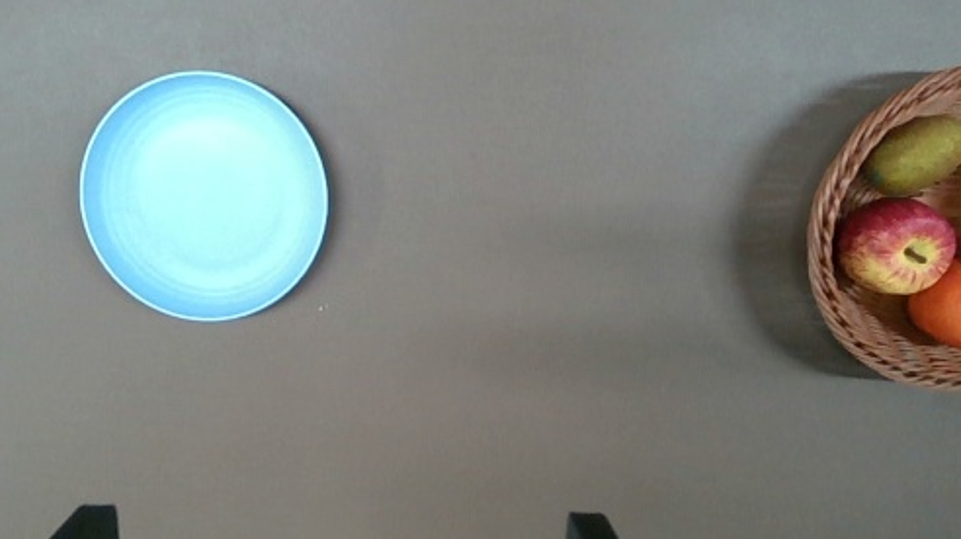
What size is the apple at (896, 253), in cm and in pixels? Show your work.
Real size ≈ 7.0 cm
Opposite edges: (896, 198), (896, 293)
Apparent size = 293 − 198 = 95 px
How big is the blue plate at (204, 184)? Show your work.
Real size ≈ 19.6 cm
Opposite edges: (204, 73), (204, 319)
Apparent size = 319 − 73 = 246 px
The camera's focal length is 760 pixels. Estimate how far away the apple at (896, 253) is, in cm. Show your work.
Depth = focal length × real size / apparent size = 760 × 7.0 / 95 = 56.0 cm
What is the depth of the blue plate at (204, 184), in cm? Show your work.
Depth = focal length × real size / apparent size = 760 × 19.6 / 246 = 60.6 cm
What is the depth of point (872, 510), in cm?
66.3
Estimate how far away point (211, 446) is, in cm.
66.6
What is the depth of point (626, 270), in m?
0.628
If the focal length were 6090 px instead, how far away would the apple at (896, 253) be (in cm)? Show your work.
Depth = focal length × real size / apparent size = 6090 × 7.0 / 95 = 448.7 cm
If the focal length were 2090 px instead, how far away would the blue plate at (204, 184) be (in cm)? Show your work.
Depth = focal length × real size / apparent size = 2090 × 19.6 / 246 = 166.5 cm
